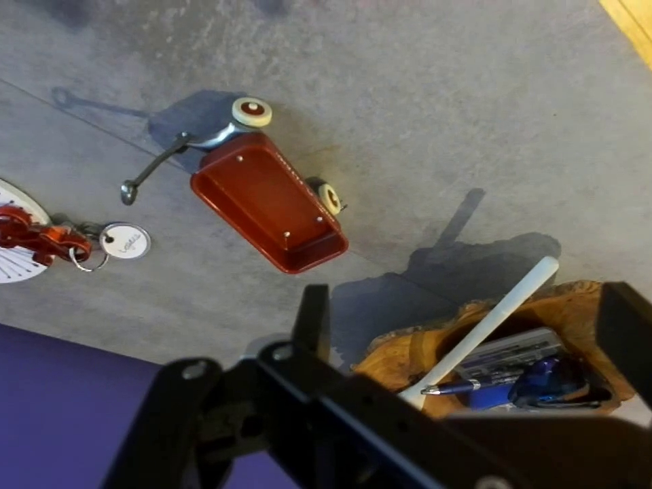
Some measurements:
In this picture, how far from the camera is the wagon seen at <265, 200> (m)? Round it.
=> Roughly 0.31 metres.
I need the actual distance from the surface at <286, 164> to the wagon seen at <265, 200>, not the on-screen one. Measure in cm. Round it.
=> Close to 4 centimetres.
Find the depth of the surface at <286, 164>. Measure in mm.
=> It's roughly 269 millimetres from the lens.
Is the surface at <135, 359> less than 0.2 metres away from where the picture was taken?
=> no
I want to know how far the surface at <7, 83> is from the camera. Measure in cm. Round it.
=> 27 centimetres from the camera.
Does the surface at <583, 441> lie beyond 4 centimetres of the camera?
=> yes
